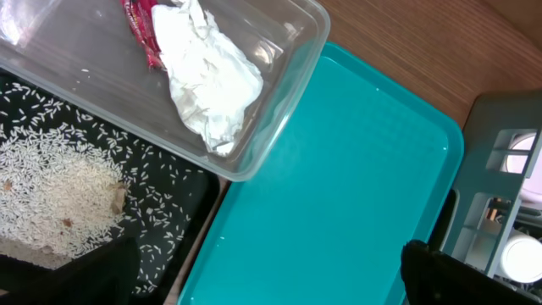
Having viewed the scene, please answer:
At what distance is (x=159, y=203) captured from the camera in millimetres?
326

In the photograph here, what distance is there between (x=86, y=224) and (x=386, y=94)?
41.8 centimetres

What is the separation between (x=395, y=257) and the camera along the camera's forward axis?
1.350ft

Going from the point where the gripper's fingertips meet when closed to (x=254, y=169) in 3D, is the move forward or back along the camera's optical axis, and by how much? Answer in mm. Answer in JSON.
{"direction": "forward", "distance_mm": 152}

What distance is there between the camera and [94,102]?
0.988 feet

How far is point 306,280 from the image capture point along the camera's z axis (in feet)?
1.24

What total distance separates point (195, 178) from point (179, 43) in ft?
0.50

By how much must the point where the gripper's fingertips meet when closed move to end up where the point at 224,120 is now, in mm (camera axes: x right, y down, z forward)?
(-52, -70, 214)

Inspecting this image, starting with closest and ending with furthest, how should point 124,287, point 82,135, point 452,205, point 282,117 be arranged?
point 124,287 → point 282,117 → point 82,135 → point 452,205

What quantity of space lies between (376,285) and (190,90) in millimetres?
374

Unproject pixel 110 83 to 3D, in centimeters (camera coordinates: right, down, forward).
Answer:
(-18.1, -7.8, 30.5)

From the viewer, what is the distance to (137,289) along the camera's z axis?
32.4 cm

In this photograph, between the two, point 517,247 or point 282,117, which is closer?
point 282,117

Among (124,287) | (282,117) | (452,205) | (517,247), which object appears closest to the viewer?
(124,287)

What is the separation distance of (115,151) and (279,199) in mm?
205

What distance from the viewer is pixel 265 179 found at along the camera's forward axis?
1.172ft

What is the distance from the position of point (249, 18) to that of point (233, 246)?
0.943 ft

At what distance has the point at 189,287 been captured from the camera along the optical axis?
33.4cm

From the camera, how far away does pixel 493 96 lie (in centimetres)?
42.4

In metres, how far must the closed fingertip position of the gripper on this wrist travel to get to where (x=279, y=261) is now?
0.29

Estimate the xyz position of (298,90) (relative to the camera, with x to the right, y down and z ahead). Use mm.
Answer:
(24, -58, 254)

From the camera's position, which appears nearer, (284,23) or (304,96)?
(284,23)

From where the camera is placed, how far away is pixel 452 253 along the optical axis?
379 mm

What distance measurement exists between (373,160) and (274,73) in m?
0.19

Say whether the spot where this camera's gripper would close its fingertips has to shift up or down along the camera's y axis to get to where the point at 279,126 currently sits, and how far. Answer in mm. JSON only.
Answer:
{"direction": "up", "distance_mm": 58}

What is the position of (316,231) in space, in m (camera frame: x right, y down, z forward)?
(0.060, 0.107, 0.377)

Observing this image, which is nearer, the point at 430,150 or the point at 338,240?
the point at 338,240
